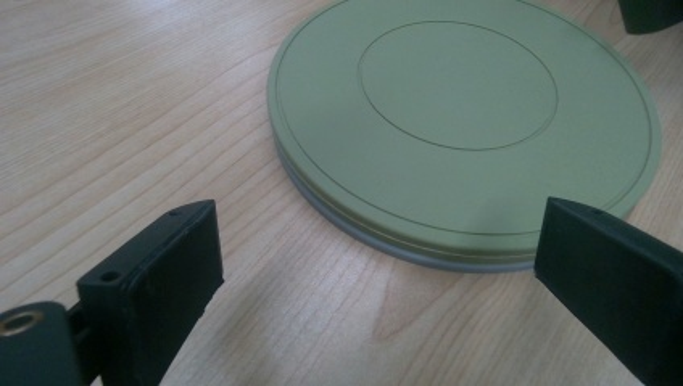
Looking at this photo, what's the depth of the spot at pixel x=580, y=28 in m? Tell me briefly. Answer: Depth: 0.166 m.
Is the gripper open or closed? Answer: The gripper is open, with its two jaws spread apart.
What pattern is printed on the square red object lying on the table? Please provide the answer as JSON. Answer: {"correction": "The object on the table is round and green, not square and red.", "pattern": "No printed pattern is apparent; its top is plain apart from thin circular lines."}
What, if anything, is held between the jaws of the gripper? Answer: Nothing is held.
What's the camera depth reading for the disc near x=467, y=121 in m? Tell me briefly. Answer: The camera is 0.135 m from the disc near x=467, y=121.
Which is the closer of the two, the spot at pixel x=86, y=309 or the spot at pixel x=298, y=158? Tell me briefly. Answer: The spot at pixel x=86, y=309 is closer to the camera.
